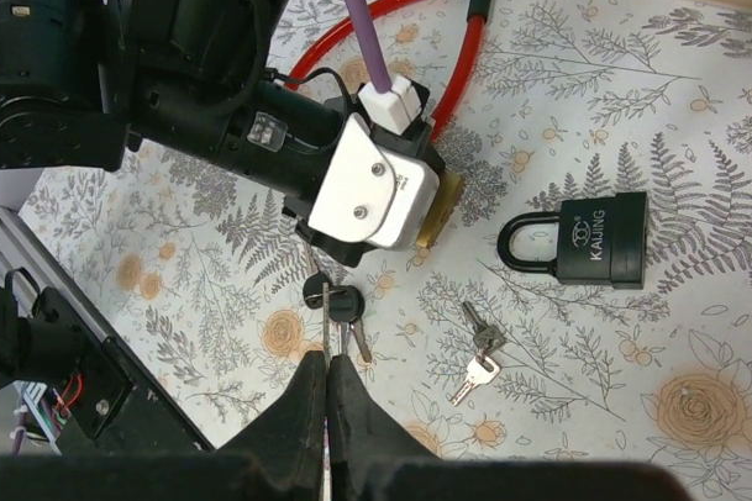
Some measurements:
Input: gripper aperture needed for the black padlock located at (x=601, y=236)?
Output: 52 millimetres
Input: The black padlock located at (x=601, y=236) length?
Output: 88 millimetres
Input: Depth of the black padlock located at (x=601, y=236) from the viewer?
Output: 315 millimetres
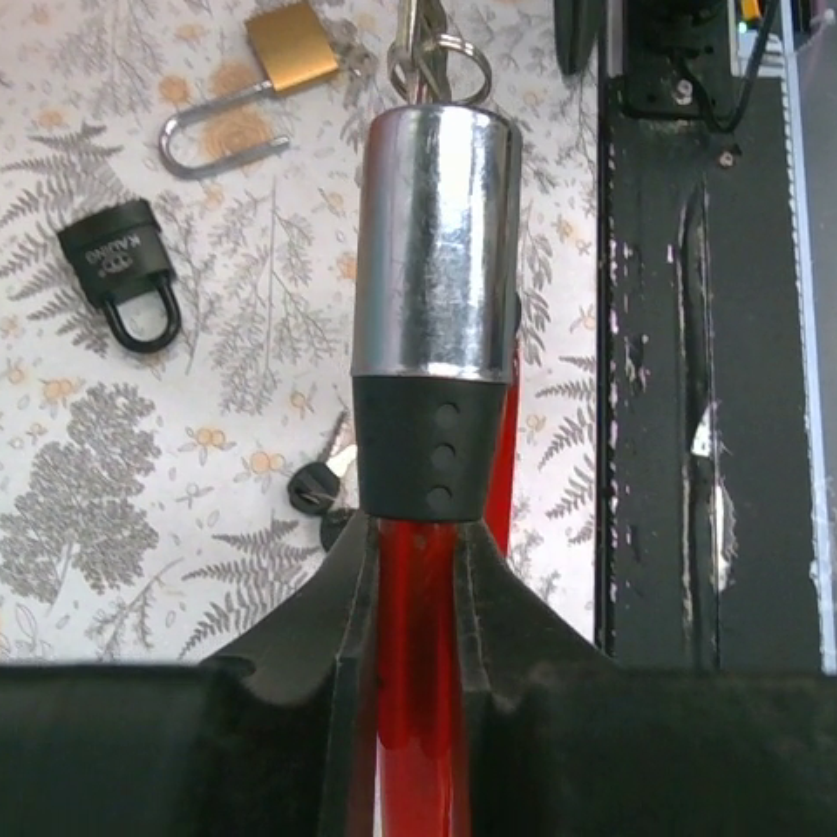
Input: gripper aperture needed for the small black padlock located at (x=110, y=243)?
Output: 51 millimetres
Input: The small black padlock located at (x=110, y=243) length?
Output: 86 millimetres
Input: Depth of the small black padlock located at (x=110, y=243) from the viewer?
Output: 434 millimetres
